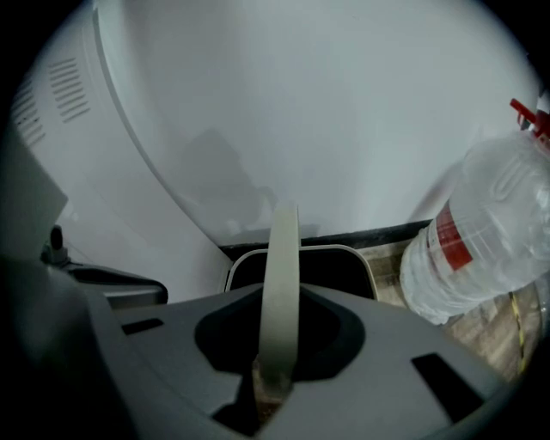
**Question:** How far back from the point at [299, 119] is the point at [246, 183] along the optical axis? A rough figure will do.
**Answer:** 3 inches

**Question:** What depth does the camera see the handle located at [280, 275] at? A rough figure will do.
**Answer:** 3 inches

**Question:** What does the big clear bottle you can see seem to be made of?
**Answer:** Transparent plastic

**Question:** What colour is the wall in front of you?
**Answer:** The wall is a pale, whitish grey.

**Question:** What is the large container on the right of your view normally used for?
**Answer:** It is normally used for holding and carrying water or another liquid.

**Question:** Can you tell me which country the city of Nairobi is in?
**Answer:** Kenya

